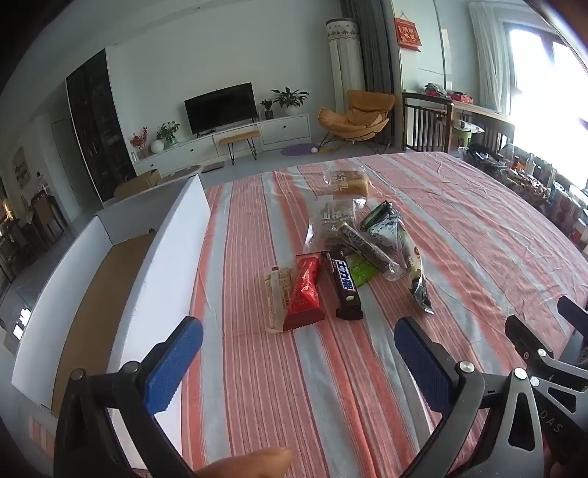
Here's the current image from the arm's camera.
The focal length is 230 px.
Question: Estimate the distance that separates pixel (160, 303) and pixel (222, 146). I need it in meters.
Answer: 2.766

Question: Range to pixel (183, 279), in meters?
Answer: 0.284

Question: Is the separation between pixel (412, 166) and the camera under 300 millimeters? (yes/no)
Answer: no

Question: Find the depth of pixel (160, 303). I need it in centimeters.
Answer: 20.8

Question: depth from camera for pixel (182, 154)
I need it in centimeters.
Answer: 241.9

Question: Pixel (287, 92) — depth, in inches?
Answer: 91.4

